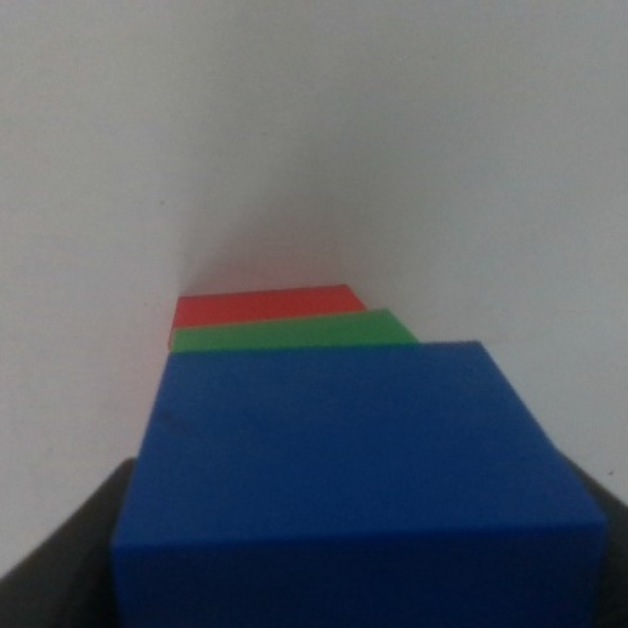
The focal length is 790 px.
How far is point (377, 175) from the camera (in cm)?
24.0
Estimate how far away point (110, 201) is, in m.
0.23
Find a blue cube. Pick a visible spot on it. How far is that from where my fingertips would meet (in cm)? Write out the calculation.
Where the fingertips would meet: at (346, 520), depth ≈ 11.9 cm
Blue cube: at (356, 471), depth ≈ 10.7 cm
Ahead = object depth − fingertip depth = 10.7 − 11.9 = -1.2 cm
Right of the fingertips ≈ 0.1 cm
Down from the fingertips ≈ -1.0 cm
Straight-line distance = √(ahead² + right² + down²) = √((-1.2)² + 0.1² + (-1.0)²) = 1.6 cm
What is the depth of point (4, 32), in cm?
21.5
